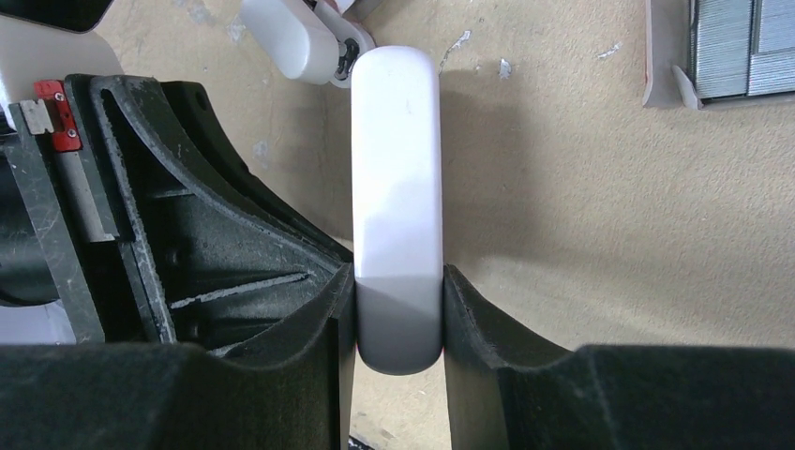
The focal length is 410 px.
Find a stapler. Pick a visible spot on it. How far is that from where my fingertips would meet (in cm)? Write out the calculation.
Where the fingertips would meet: pixel (400, 273), depth ≈ 15.0 cm
Stapler: pixel (396, 187), depth ≈ 12.5 cm
Forward = object depth − fingertip depth = 12.5 − 15.0 = -2.5 cm
Right of the fingertips ≈ -0.1 cm
Down from the fingertips ≈ -2.9 cm
Total distance = √(forward² + right² + down²) = √((-2.5)² + (-0.1)² + (-2.9)²) = 3.8 cm
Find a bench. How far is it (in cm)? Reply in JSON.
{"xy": [581, 235], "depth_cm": 15.8}
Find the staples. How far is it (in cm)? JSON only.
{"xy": [722, 48], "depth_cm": 11.9}
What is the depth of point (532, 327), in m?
0.180
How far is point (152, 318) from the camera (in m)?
0.140
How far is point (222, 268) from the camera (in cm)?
15.1
